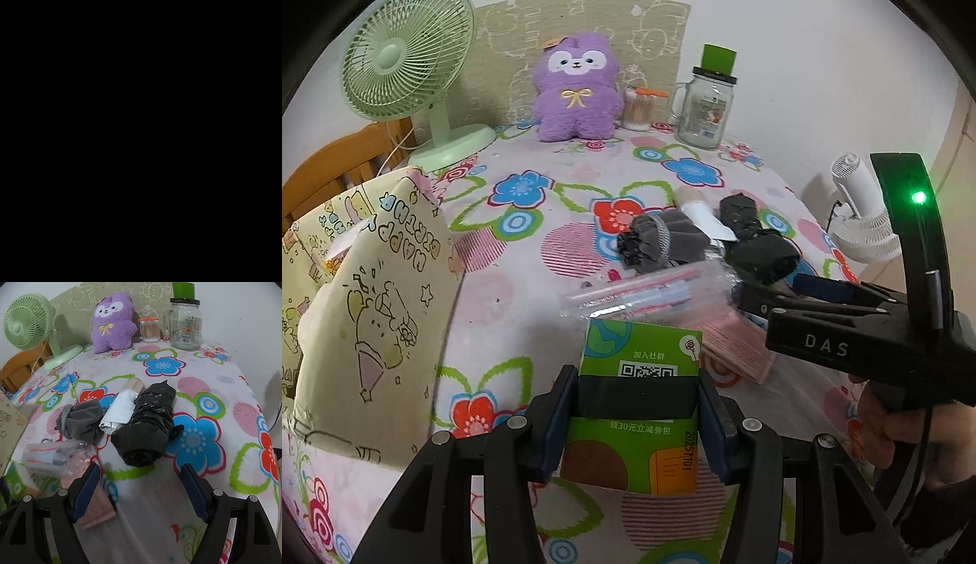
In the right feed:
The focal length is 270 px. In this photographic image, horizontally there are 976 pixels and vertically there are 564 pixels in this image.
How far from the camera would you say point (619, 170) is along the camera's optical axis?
0.962ft

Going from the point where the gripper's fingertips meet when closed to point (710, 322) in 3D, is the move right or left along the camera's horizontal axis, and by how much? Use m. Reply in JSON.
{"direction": "right", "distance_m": 0.050}

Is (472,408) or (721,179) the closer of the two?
(472,408)

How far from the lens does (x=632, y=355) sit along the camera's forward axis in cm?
10.7

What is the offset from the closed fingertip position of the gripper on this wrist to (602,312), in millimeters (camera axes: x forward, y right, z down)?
(12, -15, -30)

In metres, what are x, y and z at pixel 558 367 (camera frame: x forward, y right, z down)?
(0.148, -0.042, 0.037)

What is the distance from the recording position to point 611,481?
0.09m

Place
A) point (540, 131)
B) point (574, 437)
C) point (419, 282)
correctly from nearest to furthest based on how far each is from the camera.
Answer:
point (574, 437), point (419, 282), point (540, 131)

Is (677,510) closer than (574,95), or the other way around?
(677,510)

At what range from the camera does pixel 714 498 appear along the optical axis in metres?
0.11

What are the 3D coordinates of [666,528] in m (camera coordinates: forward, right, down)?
(0.099, 0.018, 0.115)

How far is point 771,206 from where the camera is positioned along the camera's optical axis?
0.29 meters

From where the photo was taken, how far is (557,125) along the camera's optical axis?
316 mm

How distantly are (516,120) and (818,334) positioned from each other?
576 millimetres

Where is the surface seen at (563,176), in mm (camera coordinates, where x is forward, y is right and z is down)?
(273, -78, -144)

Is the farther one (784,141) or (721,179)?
(784,141)

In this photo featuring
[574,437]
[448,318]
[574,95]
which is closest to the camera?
[574,437]

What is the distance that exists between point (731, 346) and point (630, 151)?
0.30m

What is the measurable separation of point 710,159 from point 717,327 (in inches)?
12.11

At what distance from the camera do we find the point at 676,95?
400 millimetres

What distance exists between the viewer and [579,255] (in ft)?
0.66

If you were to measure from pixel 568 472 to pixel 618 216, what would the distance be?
0.682ft

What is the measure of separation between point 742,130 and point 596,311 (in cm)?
57.4

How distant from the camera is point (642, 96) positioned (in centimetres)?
33.9

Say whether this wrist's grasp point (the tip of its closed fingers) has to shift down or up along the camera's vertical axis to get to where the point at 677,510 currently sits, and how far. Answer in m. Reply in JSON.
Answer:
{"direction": "down", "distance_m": 0.072}

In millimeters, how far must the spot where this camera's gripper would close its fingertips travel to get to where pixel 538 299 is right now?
85
